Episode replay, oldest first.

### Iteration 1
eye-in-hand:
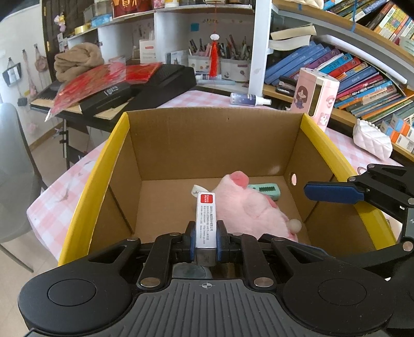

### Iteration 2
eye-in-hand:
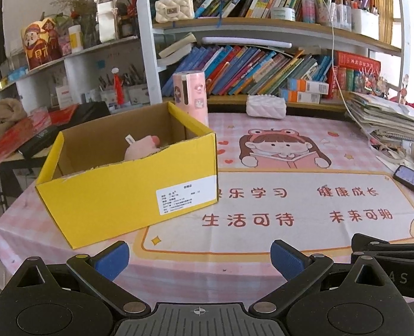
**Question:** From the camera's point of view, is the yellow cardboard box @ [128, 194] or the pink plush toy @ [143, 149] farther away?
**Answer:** The pink plush toy.

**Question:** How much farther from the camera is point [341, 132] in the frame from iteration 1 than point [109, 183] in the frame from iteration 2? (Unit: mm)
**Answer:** 226 mm.

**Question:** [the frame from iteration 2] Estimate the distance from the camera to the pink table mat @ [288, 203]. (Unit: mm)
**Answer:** About 329 mm.

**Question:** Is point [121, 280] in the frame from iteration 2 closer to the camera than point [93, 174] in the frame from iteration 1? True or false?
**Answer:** False.

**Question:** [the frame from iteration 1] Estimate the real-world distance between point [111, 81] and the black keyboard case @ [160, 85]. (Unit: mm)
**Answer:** About 185 mm.

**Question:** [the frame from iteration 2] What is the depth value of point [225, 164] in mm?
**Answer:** About 438 mm.

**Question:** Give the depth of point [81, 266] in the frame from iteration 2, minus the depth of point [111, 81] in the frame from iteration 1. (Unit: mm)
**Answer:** -444 mm.

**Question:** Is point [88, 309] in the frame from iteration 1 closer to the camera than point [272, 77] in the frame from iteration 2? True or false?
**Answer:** True.

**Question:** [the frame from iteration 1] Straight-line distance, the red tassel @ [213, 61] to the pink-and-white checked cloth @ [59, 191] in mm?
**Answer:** About 517 mm.

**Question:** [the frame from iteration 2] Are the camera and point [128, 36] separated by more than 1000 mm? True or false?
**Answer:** False.

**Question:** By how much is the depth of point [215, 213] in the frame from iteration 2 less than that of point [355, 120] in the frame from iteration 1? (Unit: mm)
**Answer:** 121 mm.

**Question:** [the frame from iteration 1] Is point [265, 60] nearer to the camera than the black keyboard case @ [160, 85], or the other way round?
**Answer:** Point [265, 60].

